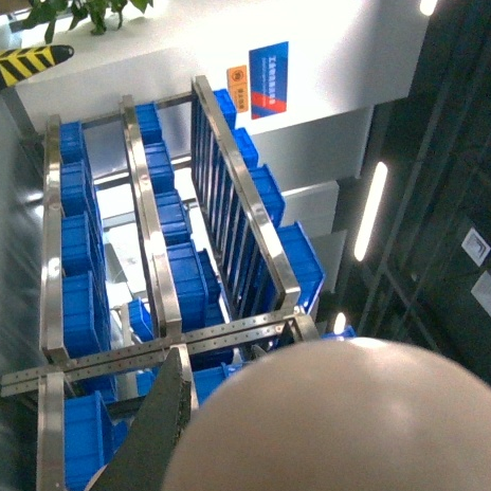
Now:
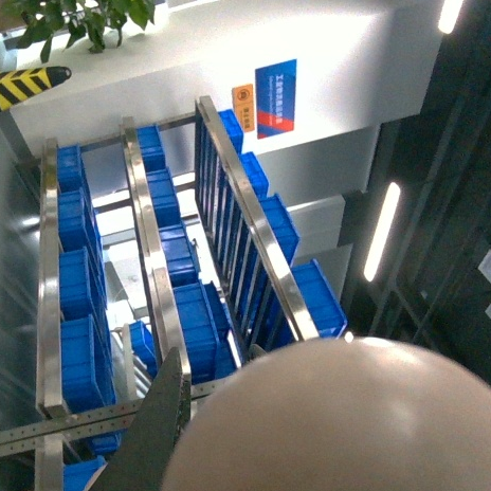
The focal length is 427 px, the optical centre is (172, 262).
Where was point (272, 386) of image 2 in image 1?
on the gripper
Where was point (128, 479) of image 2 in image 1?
on the gripper
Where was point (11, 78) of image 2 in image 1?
[17, 55]
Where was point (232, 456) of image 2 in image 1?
on the gripper
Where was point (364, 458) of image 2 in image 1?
on the gripper
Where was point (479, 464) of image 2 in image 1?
on the gripper
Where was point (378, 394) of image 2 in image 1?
on the gripper
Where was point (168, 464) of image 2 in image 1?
on the gripper
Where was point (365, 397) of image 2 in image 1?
on the gripper
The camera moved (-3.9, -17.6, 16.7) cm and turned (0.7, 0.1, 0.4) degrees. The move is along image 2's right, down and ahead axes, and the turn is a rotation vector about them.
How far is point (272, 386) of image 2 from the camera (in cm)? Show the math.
In image 1: it moves with the camera, so can't triangulate
Estimated depth ~ 7.5 cm
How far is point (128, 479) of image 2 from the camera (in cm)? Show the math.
In image 1: it moves with the camera, so can't triangulate
Estimated depth ~ 7.5 cm
